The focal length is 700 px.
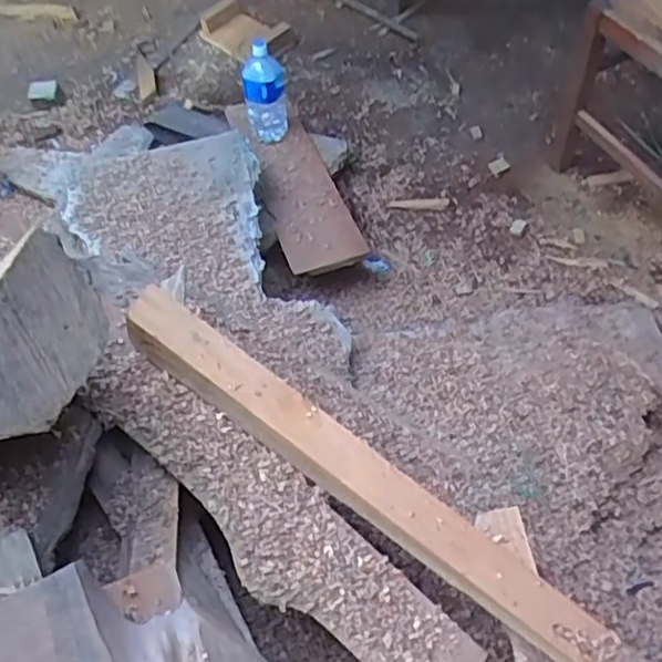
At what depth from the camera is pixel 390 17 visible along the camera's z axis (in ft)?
6.381

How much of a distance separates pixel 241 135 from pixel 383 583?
1.058 meters

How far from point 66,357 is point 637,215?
1.323 meters

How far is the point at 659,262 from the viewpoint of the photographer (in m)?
1.463

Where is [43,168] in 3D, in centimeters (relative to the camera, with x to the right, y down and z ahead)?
(-68.0, -38.4, 166.1)

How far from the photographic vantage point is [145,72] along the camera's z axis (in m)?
1.788

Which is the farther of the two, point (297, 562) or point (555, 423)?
point (555, 423)

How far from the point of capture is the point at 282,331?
1167mm

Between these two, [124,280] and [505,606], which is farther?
[124,280]

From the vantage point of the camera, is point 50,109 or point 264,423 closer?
point 264,423

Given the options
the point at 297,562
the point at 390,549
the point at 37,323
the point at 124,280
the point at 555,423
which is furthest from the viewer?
the point at 555,423

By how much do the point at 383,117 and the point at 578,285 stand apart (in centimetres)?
65.6

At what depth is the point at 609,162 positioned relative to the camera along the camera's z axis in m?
1.631

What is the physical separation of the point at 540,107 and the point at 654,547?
3.588ft

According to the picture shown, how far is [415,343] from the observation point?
4.162 ft

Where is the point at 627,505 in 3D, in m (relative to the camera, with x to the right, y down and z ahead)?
(0.457, 0.269, 1.084)

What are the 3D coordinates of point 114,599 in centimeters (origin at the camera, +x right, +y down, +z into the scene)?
(-19.5, 24.1, 63.1)

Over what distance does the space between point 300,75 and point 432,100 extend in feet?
1.148

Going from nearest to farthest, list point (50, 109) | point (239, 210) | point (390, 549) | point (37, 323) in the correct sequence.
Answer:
point (37, 323) < point (390, 549) < point (239, 210) < point (50, 109)

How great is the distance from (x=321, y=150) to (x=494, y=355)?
0.624 metres

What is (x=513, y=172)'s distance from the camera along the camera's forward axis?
64.18 inches

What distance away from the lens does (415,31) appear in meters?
1.906

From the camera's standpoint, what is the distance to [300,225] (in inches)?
54.80
